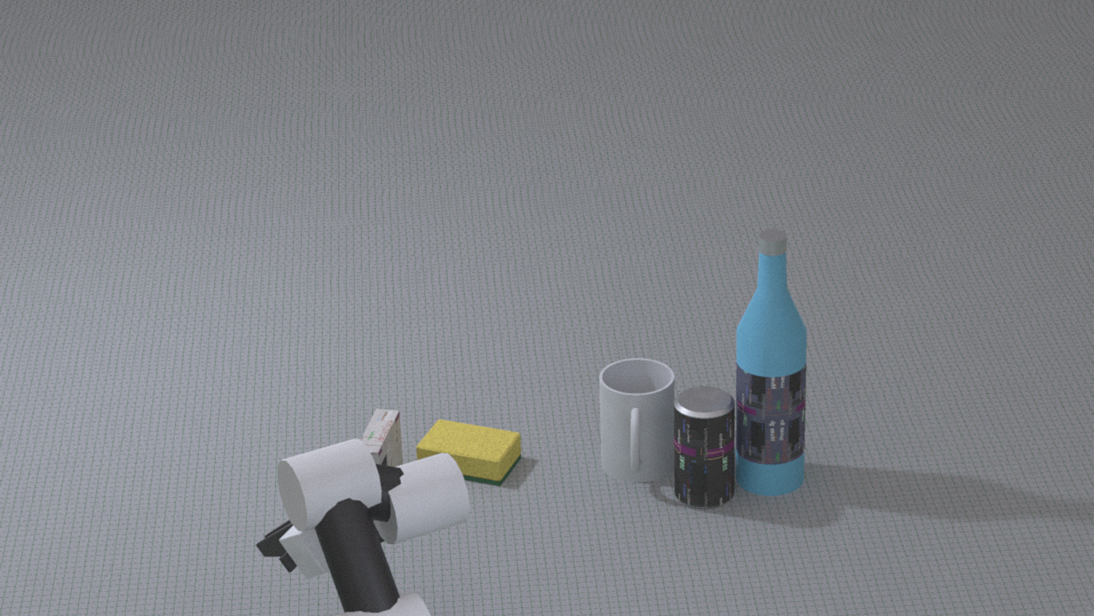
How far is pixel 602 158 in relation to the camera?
12.021 feet

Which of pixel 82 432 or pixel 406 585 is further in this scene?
pixel 82 432

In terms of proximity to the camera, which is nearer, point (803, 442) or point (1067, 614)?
point (1067, 614)

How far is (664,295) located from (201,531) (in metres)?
0.747

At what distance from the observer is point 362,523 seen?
237.0 centimetres

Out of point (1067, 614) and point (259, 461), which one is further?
point (259, 461)

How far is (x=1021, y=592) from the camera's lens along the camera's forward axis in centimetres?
267.8

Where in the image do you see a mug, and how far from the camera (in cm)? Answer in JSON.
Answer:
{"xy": [637, 420], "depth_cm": 282.8}

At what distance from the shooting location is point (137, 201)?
3582 millimetres

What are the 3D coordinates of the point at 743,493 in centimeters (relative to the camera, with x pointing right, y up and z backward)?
(21.7, -20.5, -286.3)

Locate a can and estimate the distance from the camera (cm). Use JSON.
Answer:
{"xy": [704, 447], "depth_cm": 279.6}

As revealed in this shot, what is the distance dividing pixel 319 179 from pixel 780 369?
1048 mm

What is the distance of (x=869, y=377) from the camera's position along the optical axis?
308.4 cm

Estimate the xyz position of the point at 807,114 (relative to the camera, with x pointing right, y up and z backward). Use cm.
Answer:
(38.0, 28.2, -377.9)

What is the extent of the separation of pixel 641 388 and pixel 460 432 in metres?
0.210

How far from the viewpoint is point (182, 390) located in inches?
122.28

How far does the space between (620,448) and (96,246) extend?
0.928 metres

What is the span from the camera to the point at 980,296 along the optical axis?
3260mm

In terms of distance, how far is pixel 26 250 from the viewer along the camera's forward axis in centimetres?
345.6
